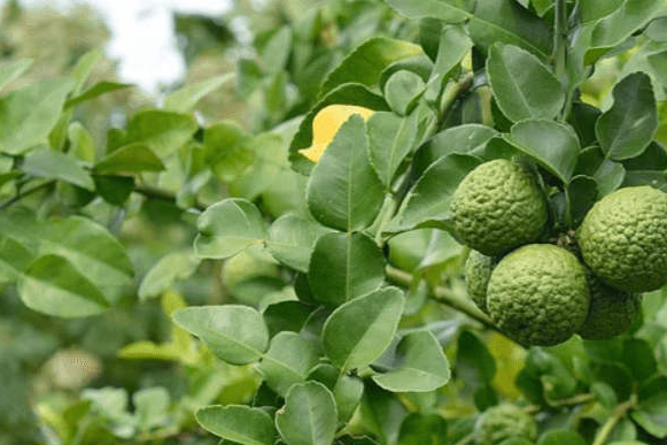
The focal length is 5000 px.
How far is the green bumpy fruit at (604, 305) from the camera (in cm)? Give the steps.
Endpoints: (602, 282), (586, 340)
Physical span: about 3.0 cm
Span in the image = sqrt((602 - 586)^2 + (340 - 282)^2) = 60 px
Depth = focal length * physical span / span in the image = 5000 * 3.0 / 60 = 250.0 cm
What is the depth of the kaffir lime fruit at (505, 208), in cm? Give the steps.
Endpoints: (497, 159), (497, 257)
Physical span: about 4.7 cm
Span in the image = 257 - 159 = 98 px
Depth = focal length * physical span / span in the image = 5000 * 4.7 / 98 = 239.8 cm
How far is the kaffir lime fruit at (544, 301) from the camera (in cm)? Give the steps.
Endpoints: (486, 295), (590, 295)
Physical span: about 5.0 cm
Span in the image = 590 - 486 = 104 px
Depth = focal length * physical span / span in the image = 5000 * 5.0 / 104 = 240.4 cm
